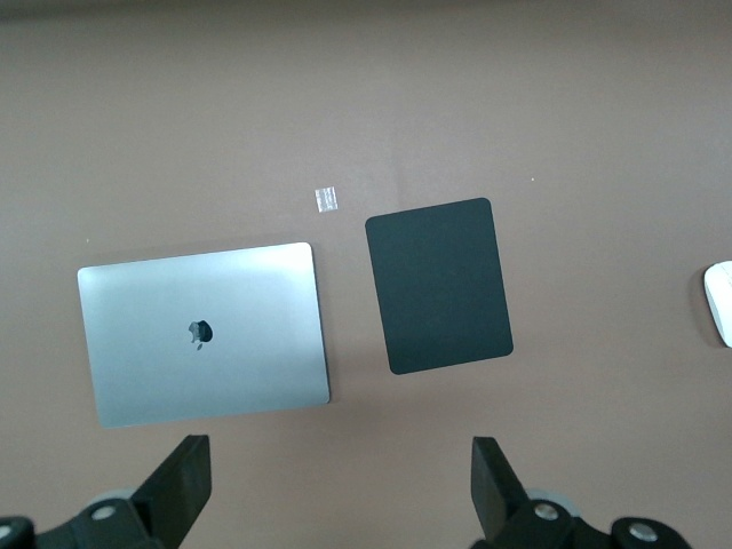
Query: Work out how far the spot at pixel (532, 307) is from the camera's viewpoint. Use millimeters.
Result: 577
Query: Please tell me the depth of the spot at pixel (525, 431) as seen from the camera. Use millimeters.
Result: 586
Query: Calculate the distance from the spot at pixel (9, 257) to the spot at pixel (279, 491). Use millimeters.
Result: 470
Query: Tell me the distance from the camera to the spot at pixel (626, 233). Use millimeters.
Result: 572
